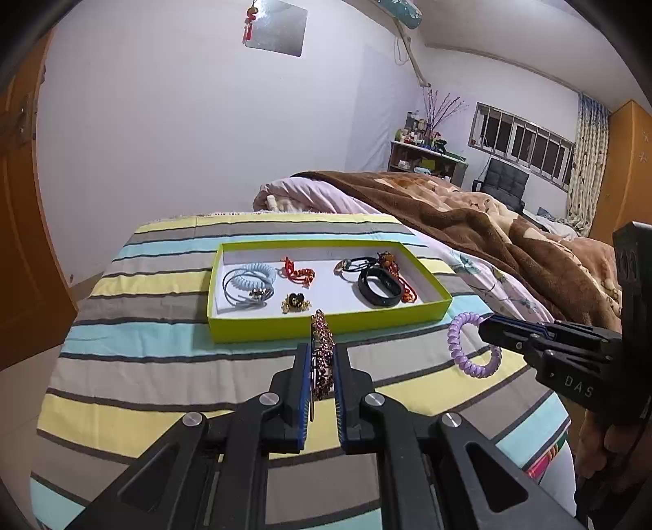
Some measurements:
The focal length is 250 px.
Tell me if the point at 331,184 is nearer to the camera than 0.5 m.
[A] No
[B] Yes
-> A
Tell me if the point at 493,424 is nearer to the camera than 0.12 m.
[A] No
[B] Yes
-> A
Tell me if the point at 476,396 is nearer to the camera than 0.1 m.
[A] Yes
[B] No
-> B
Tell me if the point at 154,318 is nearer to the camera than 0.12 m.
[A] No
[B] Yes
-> A
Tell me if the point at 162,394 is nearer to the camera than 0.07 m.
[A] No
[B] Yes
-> A
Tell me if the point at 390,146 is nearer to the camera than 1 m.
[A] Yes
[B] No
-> B
